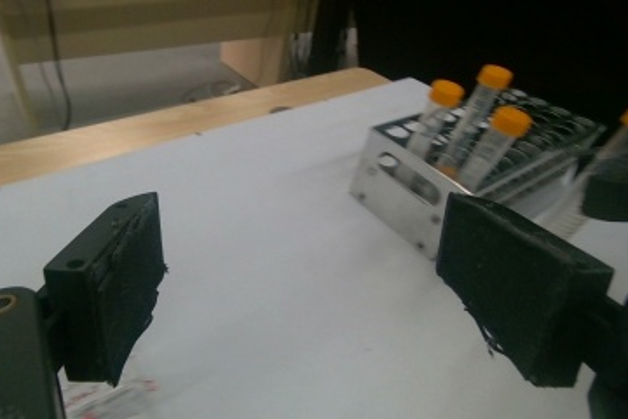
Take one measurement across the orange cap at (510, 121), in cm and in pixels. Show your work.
Real size ≈ 1.8 cm
Opposite edges: (505, 133), (517, 108)
Apparent size = √((517 − 505)² + (133 − 108)²) = 28 px
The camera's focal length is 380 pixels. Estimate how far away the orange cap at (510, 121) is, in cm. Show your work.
Distance = focal length × real size ÷ apparent size = 380 × 1.8 ÷ 28 = 24.4 cm
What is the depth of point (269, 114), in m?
0.515
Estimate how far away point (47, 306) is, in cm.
6.5
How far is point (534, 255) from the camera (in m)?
0.071
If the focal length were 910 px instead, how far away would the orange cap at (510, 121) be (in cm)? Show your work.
Distance = focal length × real size ÷ apparent size = 910 × 1.8 ÷ 28 = 58.5 cm
